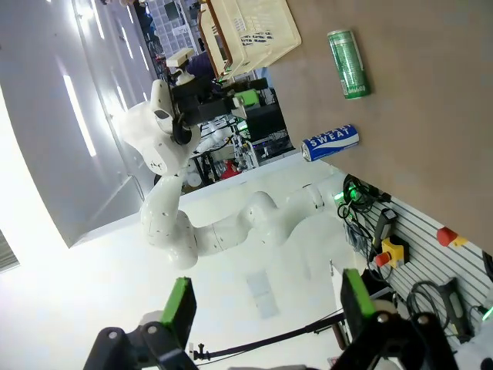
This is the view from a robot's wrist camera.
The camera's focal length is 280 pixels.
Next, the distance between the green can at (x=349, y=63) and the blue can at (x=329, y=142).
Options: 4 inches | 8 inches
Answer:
8 inches
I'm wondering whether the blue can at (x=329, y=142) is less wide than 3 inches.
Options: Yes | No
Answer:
Yes
